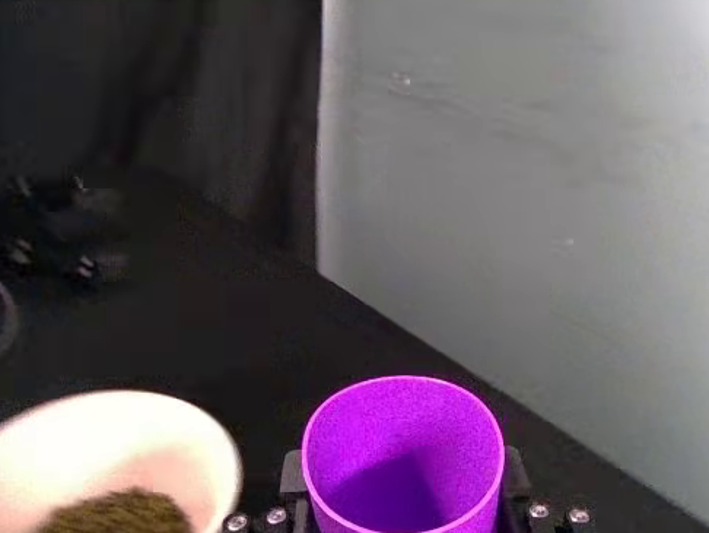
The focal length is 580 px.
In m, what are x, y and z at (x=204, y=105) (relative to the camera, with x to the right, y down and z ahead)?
(-0.245, -0.264, 0.941)

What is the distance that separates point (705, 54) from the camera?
57.2cm

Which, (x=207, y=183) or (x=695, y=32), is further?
(x=207, y=183)

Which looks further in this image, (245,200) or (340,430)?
(245,200)

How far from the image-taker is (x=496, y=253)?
0.814 metres

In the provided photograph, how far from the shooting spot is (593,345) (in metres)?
0.739

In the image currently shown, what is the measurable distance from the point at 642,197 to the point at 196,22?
26.78 inches

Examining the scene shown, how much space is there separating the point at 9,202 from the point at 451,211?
0.587 meters

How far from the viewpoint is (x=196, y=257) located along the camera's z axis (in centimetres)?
65.7

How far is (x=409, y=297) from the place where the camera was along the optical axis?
38.17 inches

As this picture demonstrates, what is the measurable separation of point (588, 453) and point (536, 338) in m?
0.369

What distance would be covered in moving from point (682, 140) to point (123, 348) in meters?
0.598

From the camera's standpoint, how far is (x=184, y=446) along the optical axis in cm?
33.4

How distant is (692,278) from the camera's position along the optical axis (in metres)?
0.631

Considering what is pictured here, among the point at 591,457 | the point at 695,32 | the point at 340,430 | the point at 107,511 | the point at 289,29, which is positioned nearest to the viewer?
the point at 340,430

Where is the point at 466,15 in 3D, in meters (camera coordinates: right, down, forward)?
(0.150, -0.338, 0.764)

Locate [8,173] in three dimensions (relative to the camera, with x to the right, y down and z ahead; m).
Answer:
(-0.497, -0.134, 0.824)

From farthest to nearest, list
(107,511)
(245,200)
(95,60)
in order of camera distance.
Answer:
(245,200) > (95,60) > (107,511)

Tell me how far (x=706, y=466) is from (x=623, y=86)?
1.489 ft

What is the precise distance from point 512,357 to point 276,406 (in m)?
0.482

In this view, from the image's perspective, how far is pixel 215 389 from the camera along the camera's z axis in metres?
0.467

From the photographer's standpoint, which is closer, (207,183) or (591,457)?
(591,457)

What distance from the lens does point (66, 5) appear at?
0.767 meters
